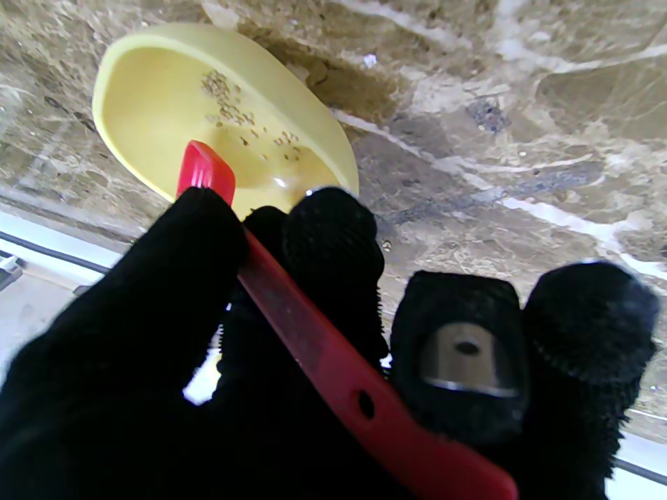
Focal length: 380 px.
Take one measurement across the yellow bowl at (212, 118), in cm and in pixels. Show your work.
Actual span ≈ 8.9 cm
Edges: (93, 89), (354, 154)
Span in the image = √((354 − 93)² + (154 − 89)²) = 269 px
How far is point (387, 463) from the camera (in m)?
0.06
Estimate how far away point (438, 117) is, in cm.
13.7
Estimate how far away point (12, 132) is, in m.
0.26
